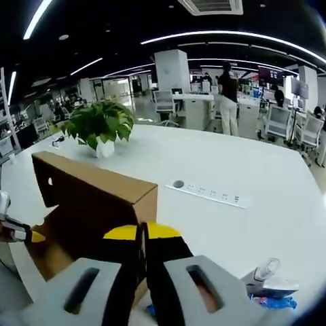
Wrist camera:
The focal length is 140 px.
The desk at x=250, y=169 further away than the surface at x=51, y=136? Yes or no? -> No
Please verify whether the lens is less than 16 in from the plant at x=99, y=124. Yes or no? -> No
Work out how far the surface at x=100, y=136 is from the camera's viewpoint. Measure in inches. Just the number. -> 23
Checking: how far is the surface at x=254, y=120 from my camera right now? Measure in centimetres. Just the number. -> 226
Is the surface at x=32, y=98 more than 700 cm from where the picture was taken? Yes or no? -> No
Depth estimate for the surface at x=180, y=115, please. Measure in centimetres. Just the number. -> 344
